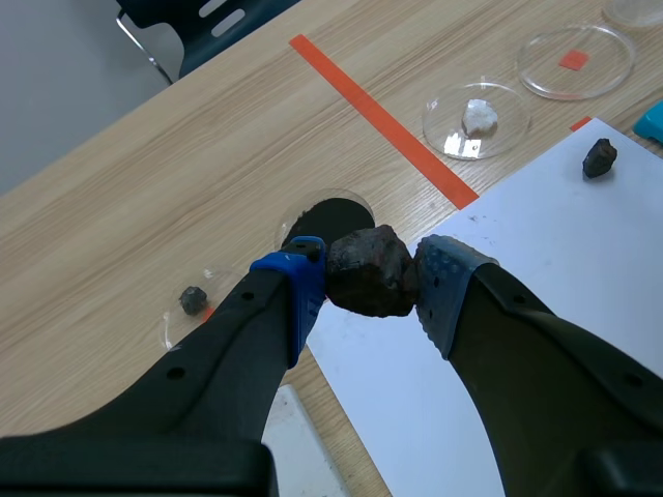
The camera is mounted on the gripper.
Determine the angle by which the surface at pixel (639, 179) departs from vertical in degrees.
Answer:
90 degrees
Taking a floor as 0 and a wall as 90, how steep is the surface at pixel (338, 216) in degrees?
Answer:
1 degree
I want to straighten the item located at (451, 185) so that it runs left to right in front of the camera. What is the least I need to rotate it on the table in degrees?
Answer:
60 degrees
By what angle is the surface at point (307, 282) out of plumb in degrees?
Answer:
3 degrees
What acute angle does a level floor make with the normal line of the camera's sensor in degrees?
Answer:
57 degrees
